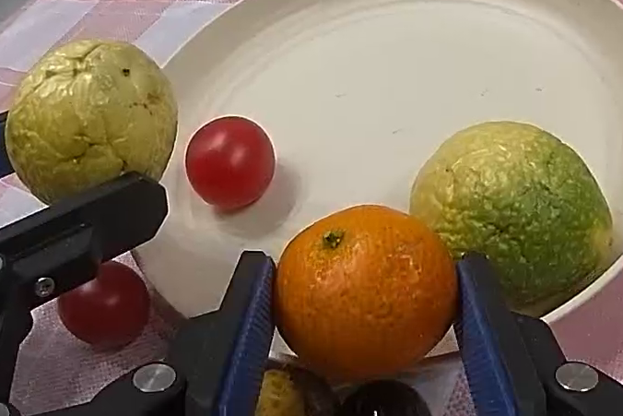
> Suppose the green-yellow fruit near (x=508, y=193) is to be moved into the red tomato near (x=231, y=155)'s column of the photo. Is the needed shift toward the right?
No
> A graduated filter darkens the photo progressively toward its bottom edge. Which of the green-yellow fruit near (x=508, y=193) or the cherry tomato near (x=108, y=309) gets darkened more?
The cherry tomato
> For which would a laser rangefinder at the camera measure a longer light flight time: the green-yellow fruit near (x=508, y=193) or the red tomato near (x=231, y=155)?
The red tomato
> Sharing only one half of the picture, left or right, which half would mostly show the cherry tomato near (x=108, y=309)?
Left
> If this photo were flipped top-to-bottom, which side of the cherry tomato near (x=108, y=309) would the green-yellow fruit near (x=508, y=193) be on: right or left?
Right
